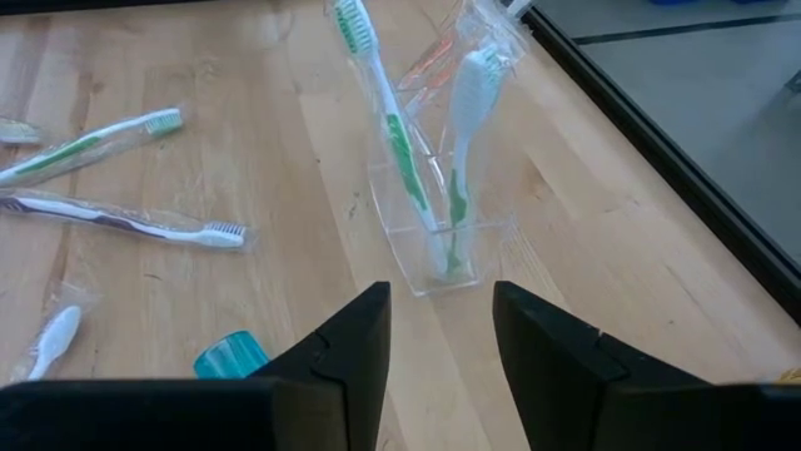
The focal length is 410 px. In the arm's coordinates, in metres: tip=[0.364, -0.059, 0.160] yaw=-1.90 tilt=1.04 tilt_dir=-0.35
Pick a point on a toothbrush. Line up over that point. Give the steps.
Toothbrush: at (56, 337)
Where the gripper would land: (407, 433)
Offset right in the image ≈ -0.208 m
Offset up in the image ≈ 0.042 m
Image right, in the arm's axes = (cos(yaw), sin(yaw)) = (cos(-1.90), sin(-1.90)) = (-0.323, -0.946)
Image up, in the arm's axes = (-sin(yaw), cos(yaw)) = (0.946, -0.323)
Move = offset right × image right + offset up × image up = -0.208 × (-0.323, -0.946) + 0.042 × (0.946, -0.323) = (0.107, 0.183) m
Goal = tip + move = (0.364, -0.059) + (0.107, 0.183) = (0.471, 0.124) m
Length of the move = √(0.107² + 0.183²) = 0.212 m
Lined up to begin with (within 0.02 m)? 0.212 ≥ 0.02, so no
